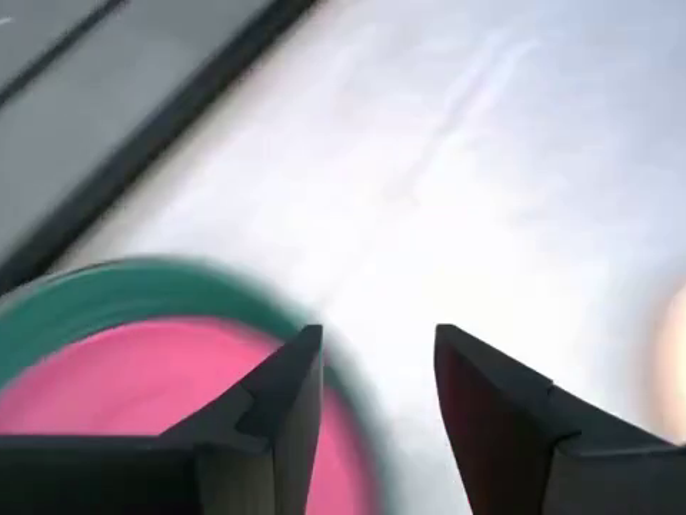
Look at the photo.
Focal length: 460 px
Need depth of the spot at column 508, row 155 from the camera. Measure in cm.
32 cm
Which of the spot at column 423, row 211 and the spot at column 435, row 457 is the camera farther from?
the spot at column 423, row 211
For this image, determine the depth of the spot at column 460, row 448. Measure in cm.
9 cm
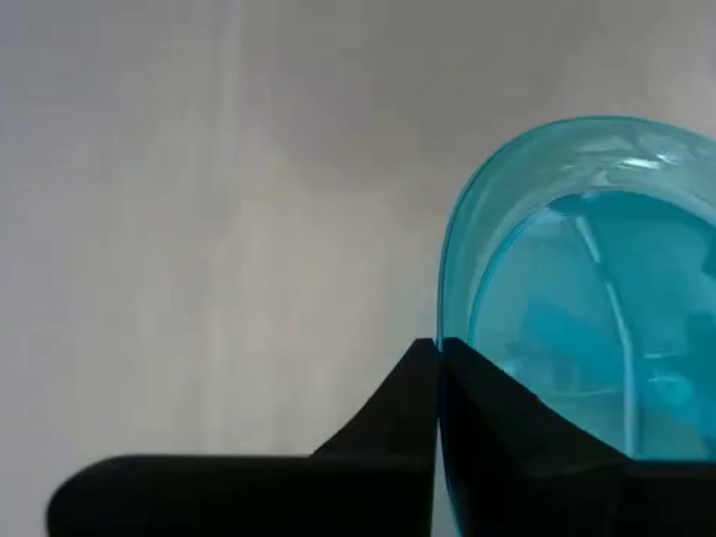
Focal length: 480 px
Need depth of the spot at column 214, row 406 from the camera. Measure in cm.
14 cm
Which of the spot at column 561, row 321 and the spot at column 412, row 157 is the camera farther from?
the spot at column 412, row 157
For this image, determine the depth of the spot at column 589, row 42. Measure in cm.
19 cm
